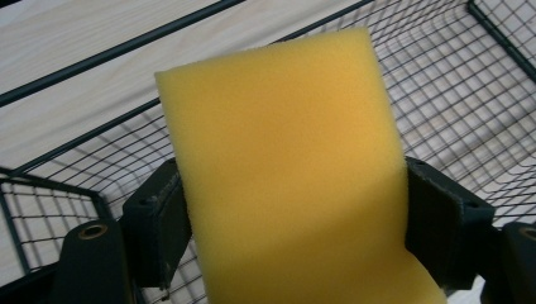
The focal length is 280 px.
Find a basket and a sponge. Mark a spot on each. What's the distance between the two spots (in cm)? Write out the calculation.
Basket: pixel (454, 47), depth: about 24.4 cm
Sponge: pixel (285, 139), depth: about 7.8 cm
Offset across the image: about 18.6 cm
Depth offset = 24.4 - 7.8 = 16.6 cm
Straight-line distance = sqrt(offset across the image^2 + depth offset^2) = sqrt(18.6^2 + 16.6^2) = 24.9 cm
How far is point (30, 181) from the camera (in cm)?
14.5
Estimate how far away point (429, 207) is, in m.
0.076
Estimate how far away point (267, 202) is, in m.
0.078
